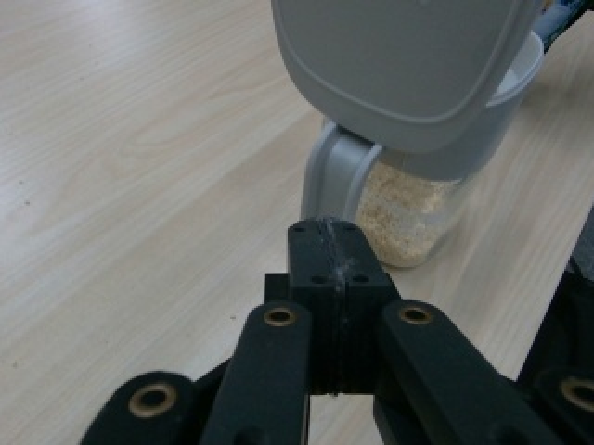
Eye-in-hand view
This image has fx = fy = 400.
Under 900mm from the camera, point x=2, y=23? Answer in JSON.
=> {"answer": true}
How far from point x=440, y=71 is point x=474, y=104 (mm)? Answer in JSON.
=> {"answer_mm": 13}
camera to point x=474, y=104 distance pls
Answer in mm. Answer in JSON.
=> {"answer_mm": 110}
